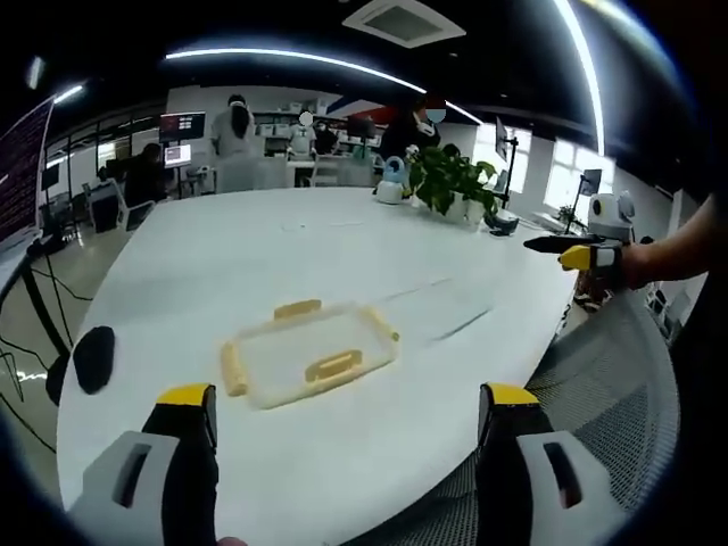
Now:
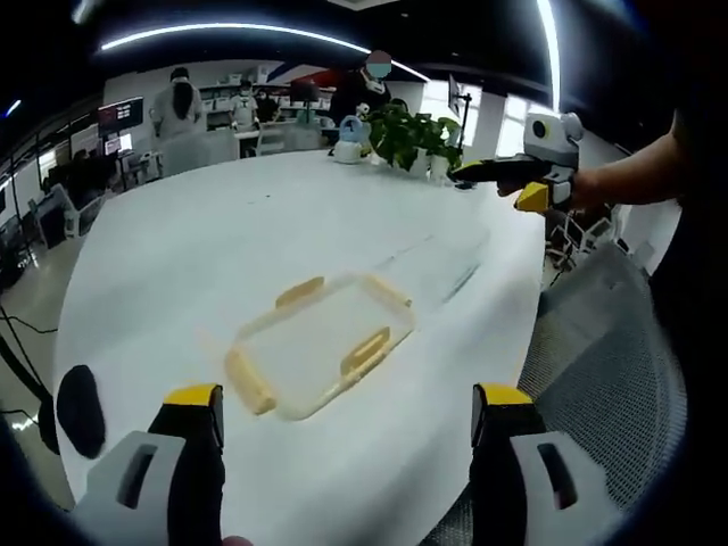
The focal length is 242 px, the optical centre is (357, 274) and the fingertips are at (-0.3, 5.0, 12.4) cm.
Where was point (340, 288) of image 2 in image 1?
[338, 314]
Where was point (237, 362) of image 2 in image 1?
[229, 352]
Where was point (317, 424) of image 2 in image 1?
[279, 416]
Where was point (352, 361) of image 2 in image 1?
[317, 371]
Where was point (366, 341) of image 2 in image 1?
[334, 357]
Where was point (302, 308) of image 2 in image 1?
[298, 325]
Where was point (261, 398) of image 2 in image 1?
[236, 382]
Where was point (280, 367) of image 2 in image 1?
[262, 365]
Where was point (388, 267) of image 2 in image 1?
[389, 302]
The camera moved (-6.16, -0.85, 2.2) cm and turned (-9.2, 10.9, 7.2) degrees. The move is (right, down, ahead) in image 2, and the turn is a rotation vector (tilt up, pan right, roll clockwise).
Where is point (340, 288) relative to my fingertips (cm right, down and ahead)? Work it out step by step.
Same point in image 1: (338, 314)
Lens distortion: small
Corrected for the turn = (338, 314) rotated by (9.2, -10.9, -7.2) degrees = (294, 280)
Shift in x = 294 - 340 = -46 px
Pixels from centre = 294 - 357 = -63 px
Depth = (focal length · move right - pixels from centre · move ahead) / shift = (242 · (-6.16) - (-63) · 2.2) / (-46) = (-1490.72 - (-138.6)) / (-46) = -1352.12 / (-46) = 29.4 cm
Right of the camera = (x - centre x) · depth / focal length = (340 - 357) · 29.4 / 242 = -2.1 cm
Down from the camera = (y - centre y) · depth / focal length = (288 - 274) · 29.4 / 242 = 1.7 cm
Offset = (right, down, depth) - fingertips = (-2.1, 1.7, 29.4) - (-0.3, 5.0, 12.4) = (-1.8, -3.3, 17.0) cm
Between the fingers? no
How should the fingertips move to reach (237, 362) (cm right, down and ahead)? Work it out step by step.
Same point in image 1: (229, 352)
Lens distortion: too large to triangulate
Depth ≈ 17.9 cm
Right of the camera ≈ -10.3 cm
Down from the camera ≈ 7.5 cm
Offset = (right, down, depth) - fingertips = (-10.3, 7.5, 17.9) - (-0.3, 5.0, 12.4) = (-10.0, 2.5, 5.5) cm
Between the fingers? no
